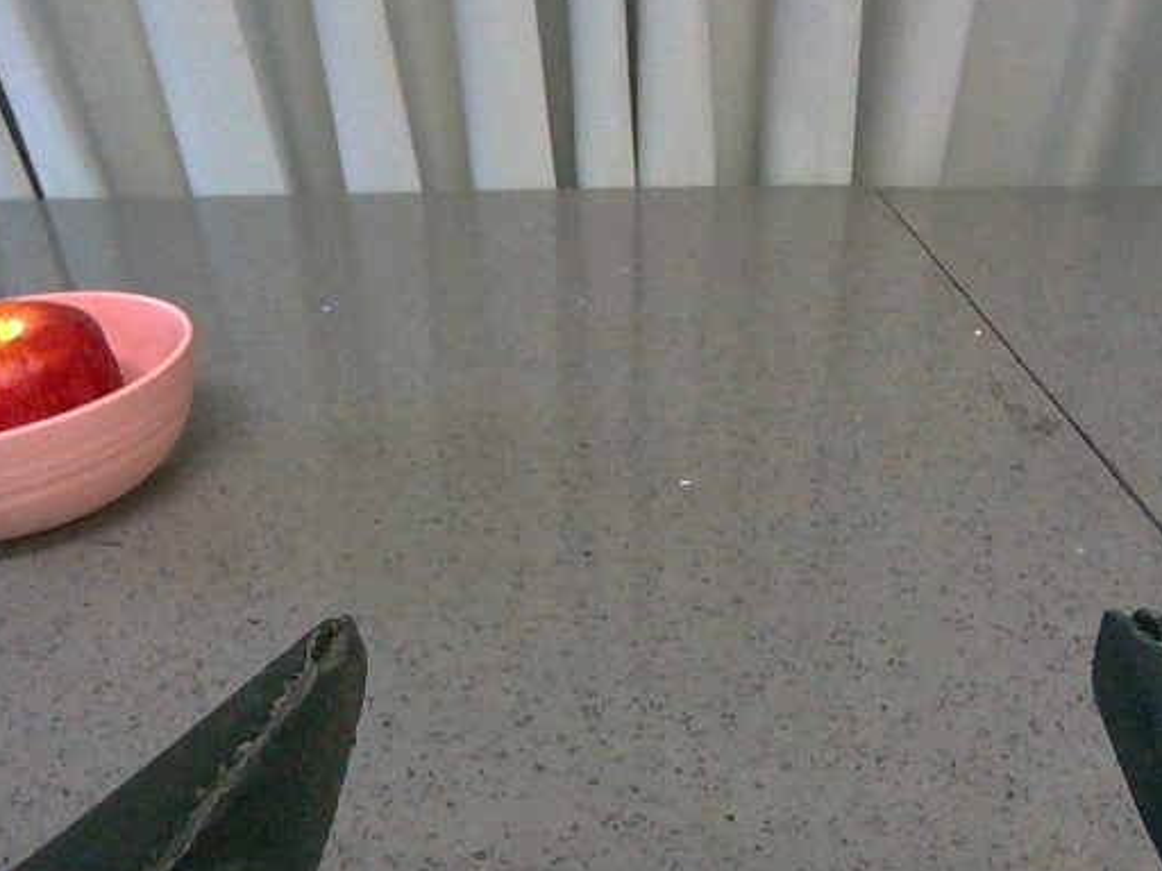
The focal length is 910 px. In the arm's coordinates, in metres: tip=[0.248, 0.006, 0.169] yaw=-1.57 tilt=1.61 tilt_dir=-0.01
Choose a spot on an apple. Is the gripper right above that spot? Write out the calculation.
Apple: at (5, 368)
Going straight down, the gripper lands: below the picture
Offset right in the picture ≈ -0.222 m
Offset up in the picture ≈ 0.201 m
Picture right, in the arm's axes = (cos(yaw), sin(yaw)) = (cos(-1.57), sin(-1.57)) = (0.001, -1.000)
Picture up, in the arm's axes = (-sin(yaw), cos(yaw)) = (1.000, 0.001)
Move = offset right × picture right + offset up × picture up = -0.222 × (0.001, -1.000) + 0.201 × (1.000, 0.001) = (0.201, 0.222) m
Target = tip + move = (0.248, 0.006) + (0.201, 0.222) = (0.449, 0.228) m
Distance to move = √(0.201² + 0.222²) = 0.299 m
Lined up (within 0.02 m)? 0.299 ≥ 0.02, so no
